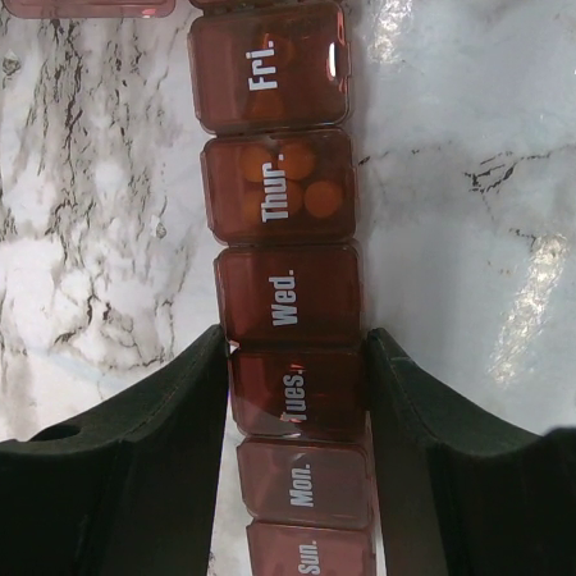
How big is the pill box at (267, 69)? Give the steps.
Real size: about 3.8 cm
Opposite edges: (193, 79), (348, 60)
Size in pixels = sqrt((348 - 193)^2 + (79 - 60)^2) = 156 px
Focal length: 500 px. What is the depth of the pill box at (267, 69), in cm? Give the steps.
Depth = focal length * real size / size in pixels = 500 * 3.8 / 156 = 12.2 cm
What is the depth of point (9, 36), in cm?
15.5
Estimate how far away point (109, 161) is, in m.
0.159
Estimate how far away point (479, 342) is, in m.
0.149
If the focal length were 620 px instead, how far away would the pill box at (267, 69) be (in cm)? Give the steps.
Depth = focal length * real size / size in pixels = 620 * 3.8 / 156 = 15.1 cm
